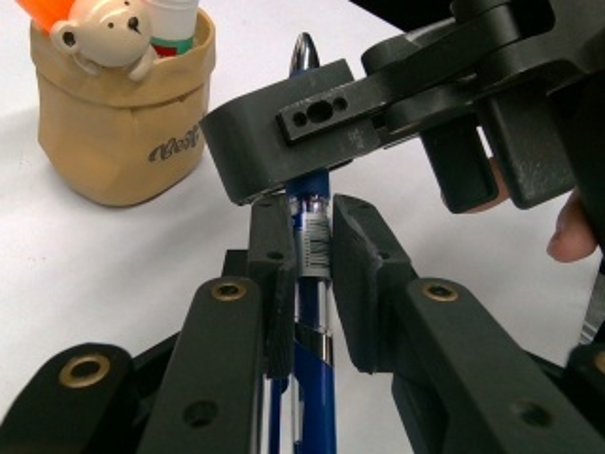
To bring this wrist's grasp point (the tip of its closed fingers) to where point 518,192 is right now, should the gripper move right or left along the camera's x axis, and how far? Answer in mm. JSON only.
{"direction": "right", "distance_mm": 53}

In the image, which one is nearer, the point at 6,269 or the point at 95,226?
the point at 6,269

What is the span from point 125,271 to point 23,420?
0.143 metres

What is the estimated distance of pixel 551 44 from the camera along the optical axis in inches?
3.68

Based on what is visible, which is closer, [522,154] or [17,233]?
[522,154]

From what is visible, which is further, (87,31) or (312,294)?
(87,31)

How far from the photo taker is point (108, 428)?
0.052 m

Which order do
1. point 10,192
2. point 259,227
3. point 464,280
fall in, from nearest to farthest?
point 259,227 → point 10,192 → point 464,280

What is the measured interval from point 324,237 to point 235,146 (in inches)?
1.28

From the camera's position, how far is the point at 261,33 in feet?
1.179

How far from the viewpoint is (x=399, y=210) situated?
0.258 m

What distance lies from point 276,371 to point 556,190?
89mm

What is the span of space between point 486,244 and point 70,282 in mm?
231

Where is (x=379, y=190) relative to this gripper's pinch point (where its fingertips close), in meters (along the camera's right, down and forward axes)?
(0.045, -0.031, 0.151)

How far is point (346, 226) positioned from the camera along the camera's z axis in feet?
0.283

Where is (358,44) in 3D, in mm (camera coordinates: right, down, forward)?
(52, -173, 392)

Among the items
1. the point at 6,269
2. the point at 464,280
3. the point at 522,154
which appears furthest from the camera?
the point at 464,280

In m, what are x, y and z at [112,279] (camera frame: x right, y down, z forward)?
(-0.085, 0.023, 0.179)

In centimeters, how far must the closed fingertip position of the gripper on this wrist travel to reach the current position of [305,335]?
3.1

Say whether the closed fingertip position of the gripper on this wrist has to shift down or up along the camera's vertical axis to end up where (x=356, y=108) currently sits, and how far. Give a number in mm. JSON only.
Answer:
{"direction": "up", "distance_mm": 36}

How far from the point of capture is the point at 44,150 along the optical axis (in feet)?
0.640

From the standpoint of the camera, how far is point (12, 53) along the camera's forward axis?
0.258m

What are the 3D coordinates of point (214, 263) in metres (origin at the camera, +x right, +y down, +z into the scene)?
(-0.043, 0.018, 0.199)

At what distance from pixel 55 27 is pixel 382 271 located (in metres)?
0.131

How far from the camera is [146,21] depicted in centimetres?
14.1

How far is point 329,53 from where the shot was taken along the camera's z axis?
364 millimetres

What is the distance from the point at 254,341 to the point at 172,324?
0.127 m
